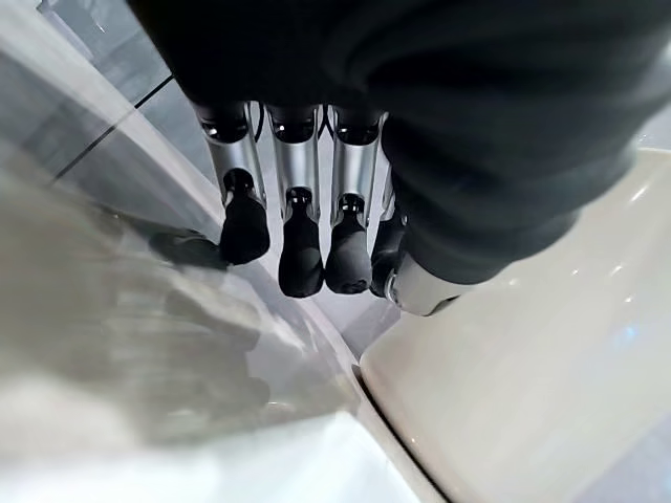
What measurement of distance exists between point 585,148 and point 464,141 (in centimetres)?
1.7

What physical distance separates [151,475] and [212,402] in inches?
0.99

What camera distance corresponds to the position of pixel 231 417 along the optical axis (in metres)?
0.08

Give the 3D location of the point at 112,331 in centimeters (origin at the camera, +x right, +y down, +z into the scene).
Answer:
(-4.8, 1.3, 6.9)

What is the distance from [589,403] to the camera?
16.5 centimetres

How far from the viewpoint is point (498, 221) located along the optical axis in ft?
0.21

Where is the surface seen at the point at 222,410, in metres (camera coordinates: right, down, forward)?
(-0.029, 0.034, 0.081)

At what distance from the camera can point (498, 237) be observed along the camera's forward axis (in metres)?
0.07

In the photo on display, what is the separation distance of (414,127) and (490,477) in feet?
0.57

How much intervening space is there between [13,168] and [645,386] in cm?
26.1

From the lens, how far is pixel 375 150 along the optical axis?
0.408 ft

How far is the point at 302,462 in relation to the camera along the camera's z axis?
9.3 centimetres

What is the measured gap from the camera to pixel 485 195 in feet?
0.20

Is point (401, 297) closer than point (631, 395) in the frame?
Yes

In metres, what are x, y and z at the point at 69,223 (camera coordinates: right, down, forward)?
(-0.066, -0.012, 0.080)

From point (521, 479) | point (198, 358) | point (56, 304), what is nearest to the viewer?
point (56, 304)

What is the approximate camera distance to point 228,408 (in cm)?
8.3

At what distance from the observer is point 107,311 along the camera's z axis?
0.235 feet

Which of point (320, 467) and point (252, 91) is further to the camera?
point (320, 467)

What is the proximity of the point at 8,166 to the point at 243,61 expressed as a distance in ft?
0.21

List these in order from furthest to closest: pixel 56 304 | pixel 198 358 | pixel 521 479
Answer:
pixel 521 479
pixel 198 358
pixel 56 304

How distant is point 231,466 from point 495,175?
7.8 centimetres
